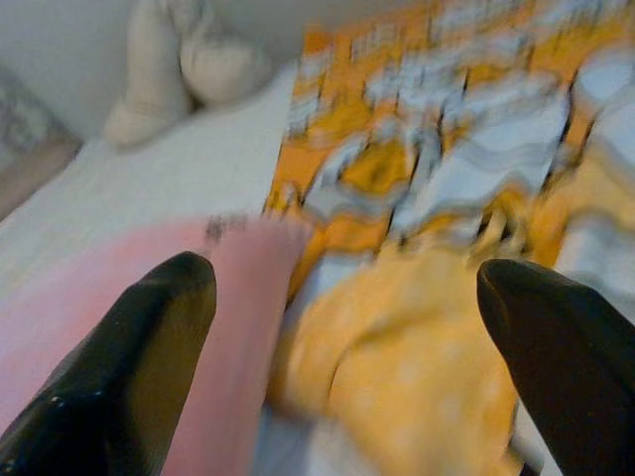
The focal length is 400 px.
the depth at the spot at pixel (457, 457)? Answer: around 17.0 centimeters
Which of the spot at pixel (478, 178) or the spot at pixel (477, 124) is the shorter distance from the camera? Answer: the spot at pixel (478, 178)
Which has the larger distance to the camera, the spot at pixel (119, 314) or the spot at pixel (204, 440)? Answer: the spot at pixel (204, 440)
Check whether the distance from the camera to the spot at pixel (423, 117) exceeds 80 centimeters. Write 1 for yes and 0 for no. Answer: 0
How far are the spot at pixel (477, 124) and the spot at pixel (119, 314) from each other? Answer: around 47.5 centimeters
